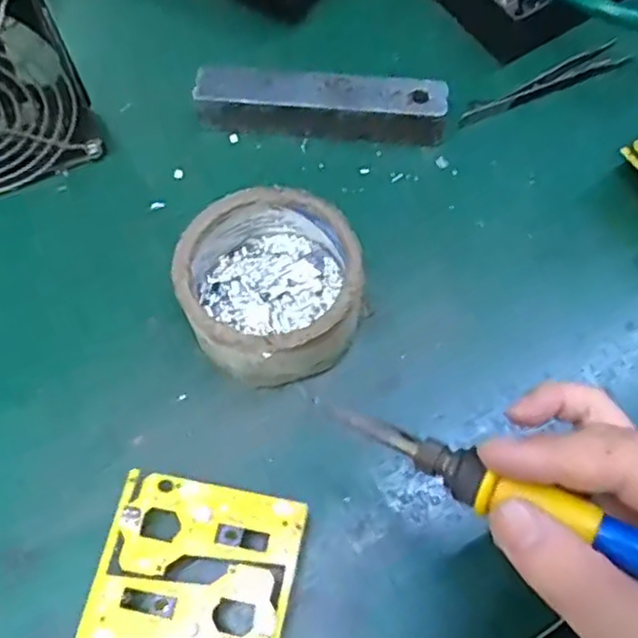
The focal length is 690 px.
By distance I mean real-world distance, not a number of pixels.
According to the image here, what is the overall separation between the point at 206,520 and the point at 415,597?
9.5cm

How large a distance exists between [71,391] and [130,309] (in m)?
0.050

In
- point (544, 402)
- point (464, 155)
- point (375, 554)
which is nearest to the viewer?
point (544, 402)

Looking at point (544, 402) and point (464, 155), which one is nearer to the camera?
point (544, 402)

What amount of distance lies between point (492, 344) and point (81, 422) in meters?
0.204

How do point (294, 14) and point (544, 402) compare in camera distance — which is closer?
point (544, 402)

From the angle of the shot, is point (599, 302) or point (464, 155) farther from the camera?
point (464, 155)

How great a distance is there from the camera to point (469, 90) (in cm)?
40.5

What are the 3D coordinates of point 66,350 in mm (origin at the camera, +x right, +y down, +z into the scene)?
(-126, 16, 348)

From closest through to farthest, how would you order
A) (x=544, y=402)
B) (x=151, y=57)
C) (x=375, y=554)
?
(x=544, y=402), (x=375, y=554), (x=151, y=57)

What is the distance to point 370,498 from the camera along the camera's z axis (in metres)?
0.311

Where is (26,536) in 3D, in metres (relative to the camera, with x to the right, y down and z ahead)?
(-0.131, 0.098, 0.312)

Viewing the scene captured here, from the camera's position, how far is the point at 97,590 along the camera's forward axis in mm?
281

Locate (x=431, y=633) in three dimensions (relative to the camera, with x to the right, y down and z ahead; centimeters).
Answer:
(4.8, 13.3, 28.6)

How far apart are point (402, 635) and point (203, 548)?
92 mm

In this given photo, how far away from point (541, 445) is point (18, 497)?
238 mm

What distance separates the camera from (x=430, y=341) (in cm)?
34.2

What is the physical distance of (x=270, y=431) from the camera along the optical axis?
328 mm

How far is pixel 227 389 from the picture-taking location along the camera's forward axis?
33.6cm

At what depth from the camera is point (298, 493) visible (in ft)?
1.029

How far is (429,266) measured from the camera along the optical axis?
36.0 cm

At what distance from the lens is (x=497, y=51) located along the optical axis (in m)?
0.424

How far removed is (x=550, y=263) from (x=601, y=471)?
0.173 m
